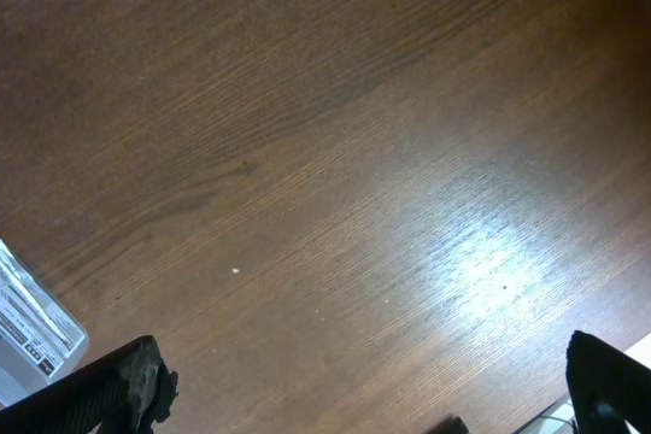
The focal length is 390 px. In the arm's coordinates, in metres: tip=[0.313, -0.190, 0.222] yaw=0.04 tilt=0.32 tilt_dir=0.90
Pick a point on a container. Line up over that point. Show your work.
Container: pixel (28, 338)
Going straight down, the gripper lands at: (291, 205)
Offset right in the picture ≈ -0.169 m
Offset up in the picture ≈ -0.069 m
Picture right, in the arm's axes = (cos(yaw), sin(yaw)) = (cos(0.04), sin(0.04)) = (0.999, 0.040)
Picture up, in the arm's axes = (-sin(yaw), cos(yaw)) = (-0.040, 0.999)
Move = offset right × picture right + offset up × picture up = -0.169 × (0.999, 0.040) + (-0.069) × (-0.040, 0.999) = (-0.166, -0.076) m
Goal = tip + move = (0.313, -0.190) + (-0.166, -0.076) = (0.147, -0.266) m
Length of the move = √((-0.166)² + (-0.076)²) = 0.183 m
Lined up before moving (within 0.02 m)? 0.183 ≥ 0.02, so no
